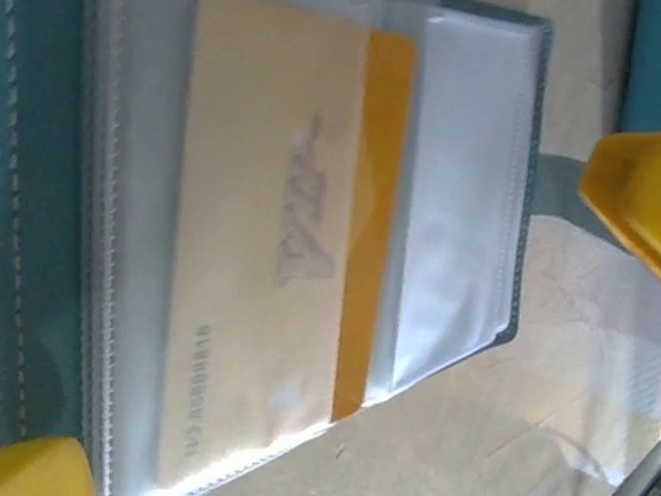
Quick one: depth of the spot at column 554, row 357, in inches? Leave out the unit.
10.6
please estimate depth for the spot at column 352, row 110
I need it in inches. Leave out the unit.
5.1
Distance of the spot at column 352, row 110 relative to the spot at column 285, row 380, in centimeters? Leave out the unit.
5.6
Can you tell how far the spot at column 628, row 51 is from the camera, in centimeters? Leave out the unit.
25.4
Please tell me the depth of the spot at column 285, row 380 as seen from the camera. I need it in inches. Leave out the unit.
5.3
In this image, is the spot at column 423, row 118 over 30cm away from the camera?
No.
